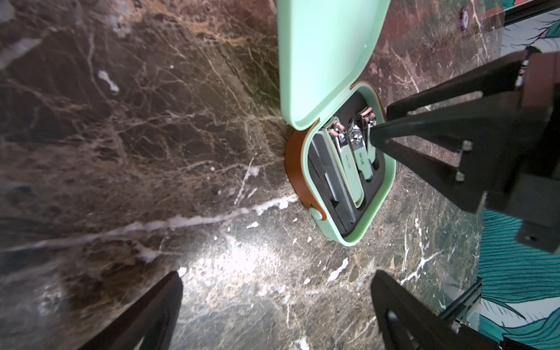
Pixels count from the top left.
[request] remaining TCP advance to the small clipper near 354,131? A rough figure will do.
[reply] About 10 centimeters
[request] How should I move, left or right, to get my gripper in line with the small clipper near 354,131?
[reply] Right
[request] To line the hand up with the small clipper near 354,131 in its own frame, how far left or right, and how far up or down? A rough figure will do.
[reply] 7 centimeters right, then 4 centimeters up
